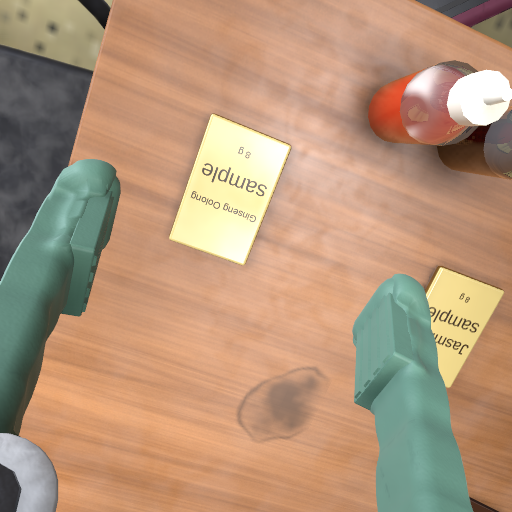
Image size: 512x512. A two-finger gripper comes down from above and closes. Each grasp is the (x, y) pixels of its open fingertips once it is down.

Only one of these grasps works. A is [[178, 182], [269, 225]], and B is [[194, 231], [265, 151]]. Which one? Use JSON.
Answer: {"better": "A", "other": "too_narrow"}

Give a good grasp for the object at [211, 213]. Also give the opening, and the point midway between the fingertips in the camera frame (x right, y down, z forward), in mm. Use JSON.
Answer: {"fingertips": [[177, 173], [278, 211]], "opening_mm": 90, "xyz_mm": [-22, -53, 346]}

